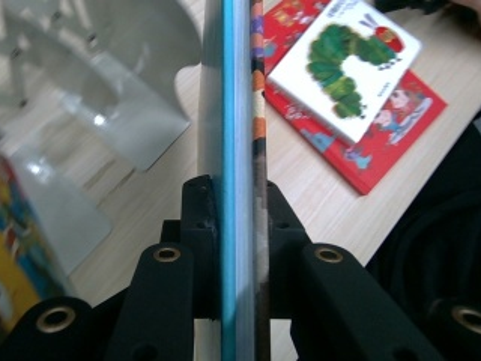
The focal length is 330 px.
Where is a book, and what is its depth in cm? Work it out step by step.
Location: (338, 71)
Edge pixels: (306, 31), (387, 95)
Span in pixels = √((387 − 306)² + (95 − 31)²) = 103 px
Physical span ≈ 12.6 cm
Depth = focal length × physical span ÷ span in pixels = 330 × 12.6 ÷ 103 = 40.4 cm
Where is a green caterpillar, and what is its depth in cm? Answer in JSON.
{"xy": [338, 42], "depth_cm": 40.2}
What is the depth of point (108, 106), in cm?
37.3
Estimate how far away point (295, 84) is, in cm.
38.2
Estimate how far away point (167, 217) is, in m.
0.358
